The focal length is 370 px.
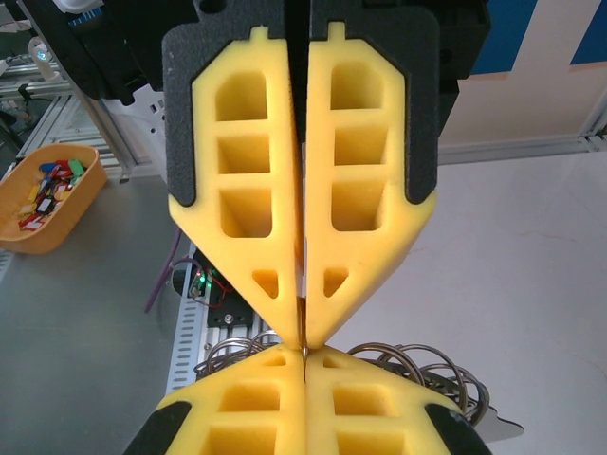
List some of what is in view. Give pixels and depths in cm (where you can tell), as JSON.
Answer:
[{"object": "keyring", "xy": [423, 365]}, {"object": "orange bin", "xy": [48, 194], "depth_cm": 74.5}]

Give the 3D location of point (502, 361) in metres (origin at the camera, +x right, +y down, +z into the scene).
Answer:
(0.272, 0.182, 0.501)

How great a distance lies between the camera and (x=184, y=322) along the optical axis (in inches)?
22.62

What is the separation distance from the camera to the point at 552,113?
2.577 ft

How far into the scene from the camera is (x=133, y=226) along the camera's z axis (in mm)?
703

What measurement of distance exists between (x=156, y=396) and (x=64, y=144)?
0.569 m

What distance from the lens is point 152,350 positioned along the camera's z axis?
551mm

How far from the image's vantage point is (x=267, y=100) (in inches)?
3.00

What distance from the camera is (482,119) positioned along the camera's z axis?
79.1 centimetres

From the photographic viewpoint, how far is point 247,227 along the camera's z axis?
0.291 ft

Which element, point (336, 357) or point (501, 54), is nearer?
point (336, 357)

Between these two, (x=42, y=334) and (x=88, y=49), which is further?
(x=42, y=334)

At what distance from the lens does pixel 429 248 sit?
622 millimetres

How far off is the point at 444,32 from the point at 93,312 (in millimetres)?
649

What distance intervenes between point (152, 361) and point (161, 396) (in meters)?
0.055

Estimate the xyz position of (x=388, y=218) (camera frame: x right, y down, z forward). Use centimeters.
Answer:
(1.7, -0.2, 7.5)

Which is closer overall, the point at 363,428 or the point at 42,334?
the point at 363,428
